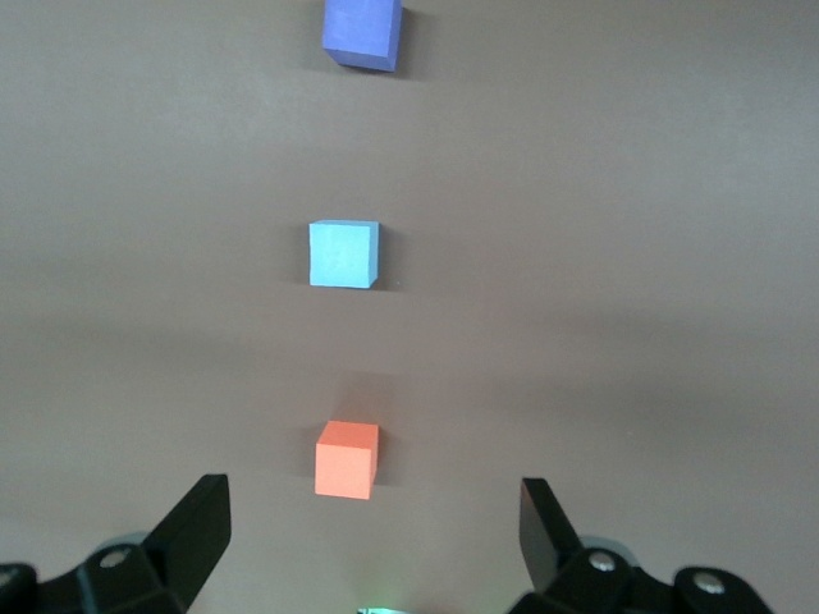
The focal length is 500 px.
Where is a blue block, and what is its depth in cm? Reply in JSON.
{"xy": [362, 28], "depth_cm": 43.3}
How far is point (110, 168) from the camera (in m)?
0.534
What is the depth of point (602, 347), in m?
0.547
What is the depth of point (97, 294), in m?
0.569
